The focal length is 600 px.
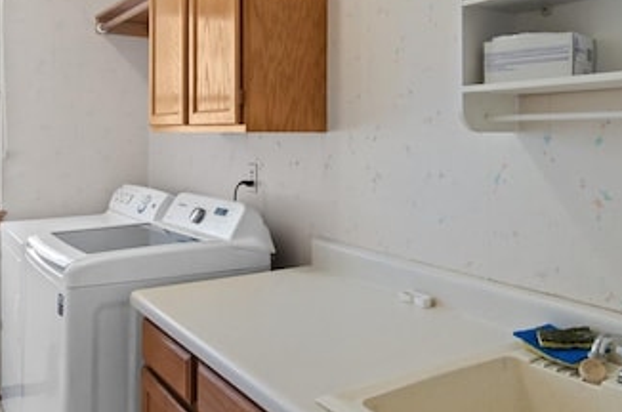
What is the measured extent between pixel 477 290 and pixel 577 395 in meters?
0.40

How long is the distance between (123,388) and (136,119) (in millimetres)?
1963

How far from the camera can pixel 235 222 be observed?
2.10 meters

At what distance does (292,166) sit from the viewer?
2224 mm

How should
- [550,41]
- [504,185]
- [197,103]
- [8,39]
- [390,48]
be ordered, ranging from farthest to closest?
[8,39], [197,103], [390,48], [504,185], [550,41]

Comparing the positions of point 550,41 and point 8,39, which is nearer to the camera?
point 550,41

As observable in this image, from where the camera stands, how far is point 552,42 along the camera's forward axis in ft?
3.73

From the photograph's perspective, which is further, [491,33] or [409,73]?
[409,73]

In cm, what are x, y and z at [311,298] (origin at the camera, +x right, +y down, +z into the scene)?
(0, 25, 168)

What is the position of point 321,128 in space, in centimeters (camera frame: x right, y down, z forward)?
(4, -27, 203)

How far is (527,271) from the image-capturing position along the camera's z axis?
1423mm

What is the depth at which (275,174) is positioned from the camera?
2.32 metres

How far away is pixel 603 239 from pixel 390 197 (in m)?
0.66

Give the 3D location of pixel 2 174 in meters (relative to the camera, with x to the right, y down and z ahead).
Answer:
(-1.61, -0.17, 3.09)

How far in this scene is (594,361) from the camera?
1142mm

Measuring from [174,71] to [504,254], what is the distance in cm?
144

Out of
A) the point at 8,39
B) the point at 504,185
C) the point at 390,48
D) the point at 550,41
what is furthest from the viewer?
the point at 8,39

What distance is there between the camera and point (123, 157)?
11.3 ft

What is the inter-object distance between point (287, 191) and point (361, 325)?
89cm

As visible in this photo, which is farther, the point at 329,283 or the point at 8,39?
the point at 8,39

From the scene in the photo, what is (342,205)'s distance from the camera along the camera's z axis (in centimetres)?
200

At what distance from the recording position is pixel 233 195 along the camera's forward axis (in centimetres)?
258

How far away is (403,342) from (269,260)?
916 mm
